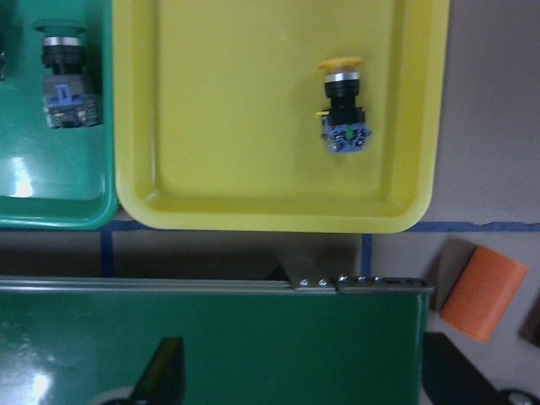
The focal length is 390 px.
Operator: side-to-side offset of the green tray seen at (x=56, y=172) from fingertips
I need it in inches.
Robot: Left 7.6 inches.
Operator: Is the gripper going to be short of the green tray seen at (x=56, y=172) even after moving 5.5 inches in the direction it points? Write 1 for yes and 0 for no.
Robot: 1
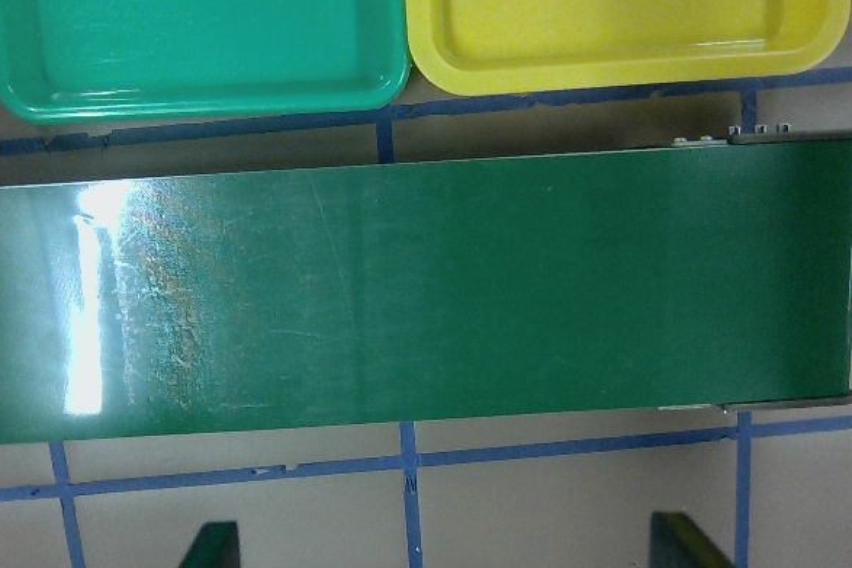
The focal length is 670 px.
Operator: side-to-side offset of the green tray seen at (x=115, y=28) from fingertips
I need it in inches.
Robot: Left 7.3 inches.
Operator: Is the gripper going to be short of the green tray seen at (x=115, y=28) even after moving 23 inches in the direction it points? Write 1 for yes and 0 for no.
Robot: 0
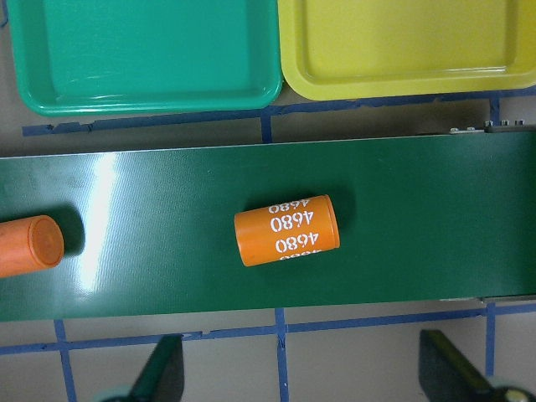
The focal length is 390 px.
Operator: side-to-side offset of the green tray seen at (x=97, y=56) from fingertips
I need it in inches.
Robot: Left 7.2 inches.
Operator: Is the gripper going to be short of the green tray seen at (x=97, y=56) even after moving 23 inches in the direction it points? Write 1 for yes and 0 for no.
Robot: 0
